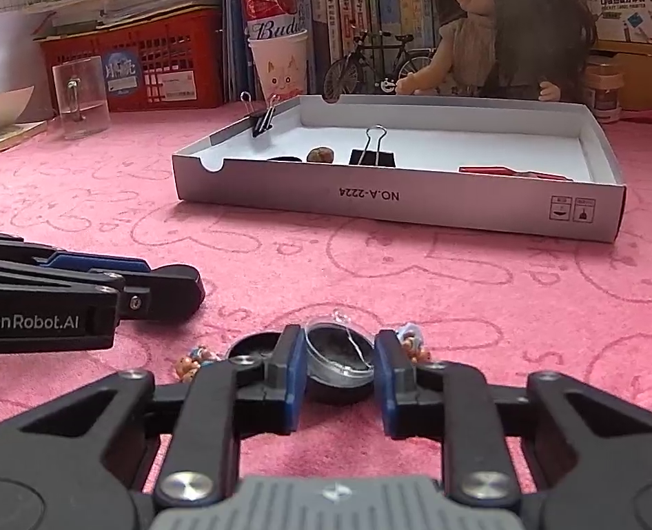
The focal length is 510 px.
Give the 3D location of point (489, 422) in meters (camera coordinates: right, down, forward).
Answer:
(0.025, 0.025, 0.075)

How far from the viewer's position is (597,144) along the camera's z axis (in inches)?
13.98

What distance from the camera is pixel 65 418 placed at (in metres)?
0.08

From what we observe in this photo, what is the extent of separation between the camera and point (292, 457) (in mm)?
163

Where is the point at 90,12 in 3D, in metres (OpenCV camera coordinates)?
(-0.396, -0.408, 0.715)

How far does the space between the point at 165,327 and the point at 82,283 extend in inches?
3.42

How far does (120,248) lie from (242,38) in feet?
1.59

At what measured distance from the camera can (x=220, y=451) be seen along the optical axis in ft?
0.22

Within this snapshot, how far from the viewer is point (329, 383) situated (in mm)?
164

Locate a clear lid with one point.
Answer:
[339,373]

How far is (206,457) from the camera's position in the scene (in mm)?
66

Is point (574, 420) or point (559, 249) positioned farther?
point (559, 249)

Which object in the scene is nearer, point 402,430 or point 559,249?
point 402,430

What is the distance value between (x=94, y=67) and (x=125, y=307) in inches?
22.47

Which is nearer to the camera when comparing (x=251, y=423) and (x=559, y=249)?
(x=251, y=423)

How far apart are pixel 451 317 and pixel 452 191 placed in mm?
93

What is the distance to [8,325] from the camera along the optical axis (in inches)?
4.78

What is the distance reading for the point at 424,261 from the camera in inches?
10.67
